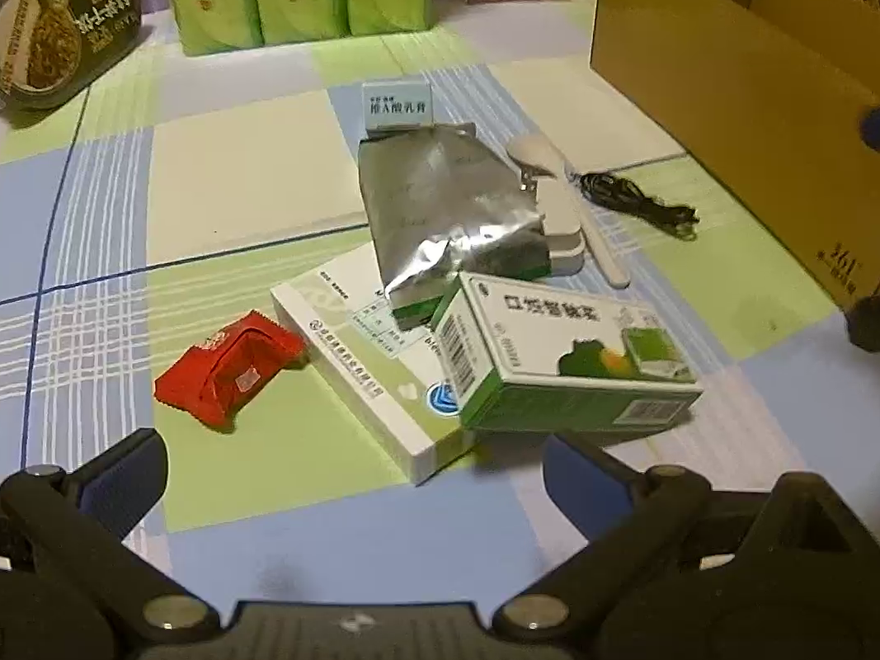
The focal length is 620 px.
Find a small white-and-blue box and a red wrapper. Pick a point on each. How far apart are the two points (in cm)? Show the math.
Small white-and-blue box: at (397, 105), depth ≈ 32.9 cm
Red wrapper: at (228, 367), depth ≈ 27.6 cm
Gap across the image ≈ 15.9 cm
Depth gap = 32.9 − 27.6 = 5.3 cm
Distance = √(gap across the image² + depth gap²) = √(15.9² + 5.3²) = 16.8 cm
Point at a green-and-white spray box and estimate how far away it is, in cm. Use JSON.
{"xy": [566, 359], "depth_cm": 22.2}
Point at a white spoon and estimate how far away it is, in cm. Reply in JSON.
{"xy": [600, 243], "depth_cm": 34.7}
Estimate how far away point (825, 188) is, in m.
0.291
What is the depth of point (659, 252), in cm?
34.7
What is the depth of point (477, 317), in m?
0.225
